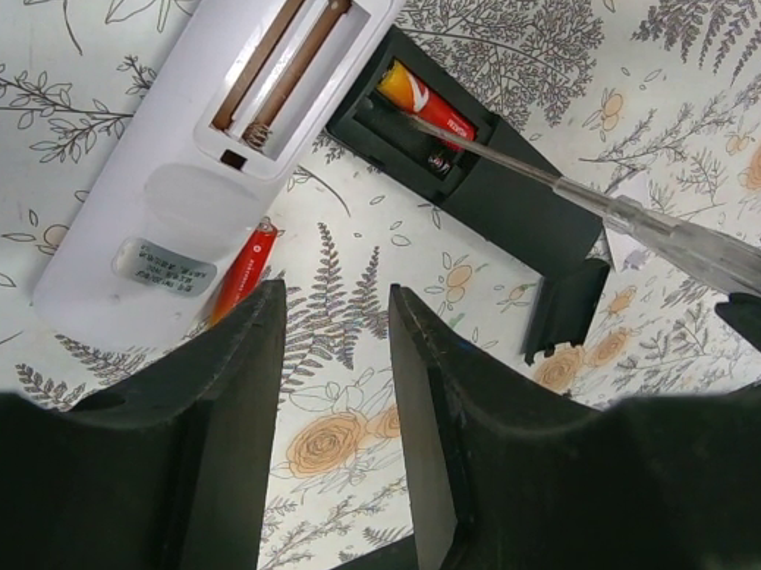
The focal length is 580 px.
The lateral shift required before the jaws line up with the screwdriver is 0.093 m right.
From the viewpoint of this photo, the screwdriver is 0.137 m away.
